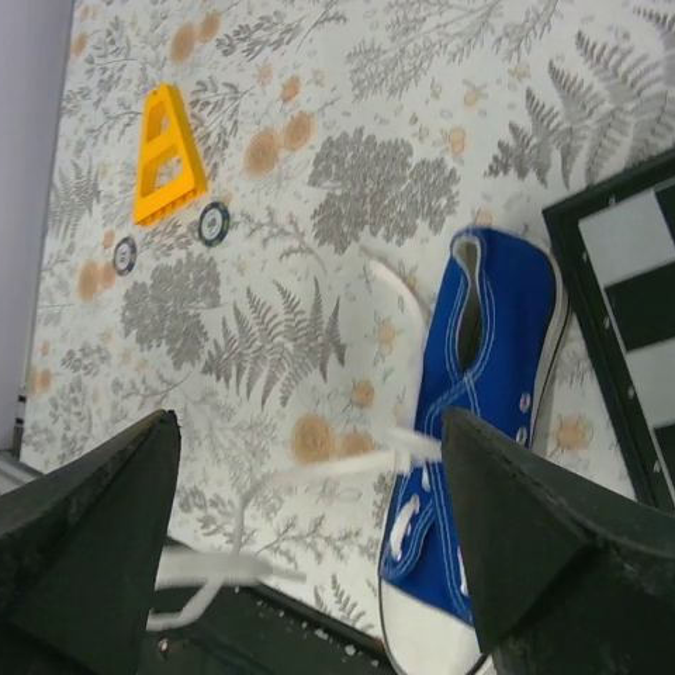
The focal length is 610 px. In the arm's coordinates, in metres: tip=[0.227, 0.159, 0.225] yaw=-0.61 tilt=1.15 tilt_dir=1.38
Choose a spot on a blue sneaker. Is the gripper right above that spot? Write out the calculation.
Blue sneaker: at (498, 322)
Going straight down, the gripper lands at: (599, 414)
Offset right in the picture ≈ -0.026 m
Offset up in the picture ≈ 0.044 m
Picture right, in the arm's axes = (cos(yaw), sin(yaw)) = (cos(-0.61), sin(-0.61)) = (0.820, -0.573)
Picture up, in the arm's axes = (-sin(yaw), cos(yaw)) = (0.573, 0.820)
Move = offset right * picture right + offset up * picture up = -0.026 * (0.820, -0.573) + 0.044 * (0.573, 0.820) = (0.004, 0.051) m
Target = tip + move = (0.227, 0.159) + (0.004, 0.051) = (0.231, 0.210) m
Distance to move = sqrt(0.004^2 + 0.051^2) = 0.051 m
Lined up (within 0.02 m)? 0.051 >= 0.02, so no
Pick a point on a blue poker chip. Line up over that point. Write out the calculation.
Blue poker chip: at (213, 218)
Going straight down, the gripper lands at: (599, 414)
Offset right in the picture ≈ -0.308 m
Offset up in the picture ≈ 0.169 m
Picture right, in the arm's axes = (cos(yaw), sin(yaw)) = (cos(-0.61), sin(-0.61)) = (0.820, -0.573)
Picture up, in the arm's axes = (-sin(yaw), cos(yaw)) = (0.573, 0.820)
Move = offset right * picture right + offset up * picture up = -0.308 * (0.820, -0.573) + 0.169 * (0.573, 0.820) = (-0.156, 0.315) m
Target = tip + move = (0.227, 0.159) + (-0.156, 0.315) = (0.071, 0.474) m
Distance to move = sqrt((-0.156)^2 + 0.315^2) = 0.352 m
Already lined up (within 0.02 m)? 0.352 >= 0.02, so no
